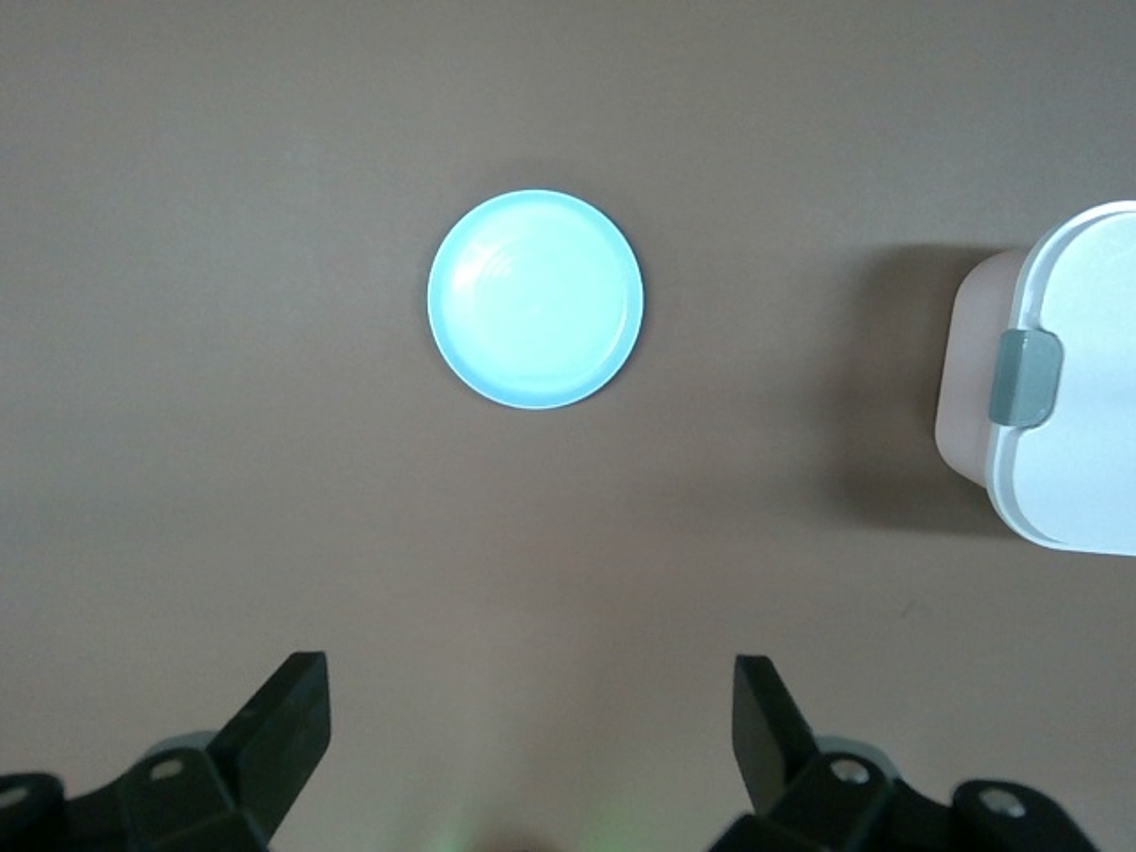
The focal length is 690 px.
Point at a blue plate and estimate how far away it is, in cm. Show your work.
Pixel: (536, 299)
Opposite edges: (535, 190), (535, 409)
Span in the image = 409 − 190 = 219 px
Actual span ≈ 18.6 cm
Distance from the camera = focal length × actual span / span in the image = 690 × 18.6 / 219 = 58.6 cm
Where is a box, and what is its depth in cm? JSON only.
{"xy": [1065, 428], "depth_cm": 46.4}
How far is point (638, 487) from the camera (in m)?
0.639
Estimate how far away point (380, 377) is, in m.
0.627
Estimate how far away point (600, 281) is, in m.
0.597
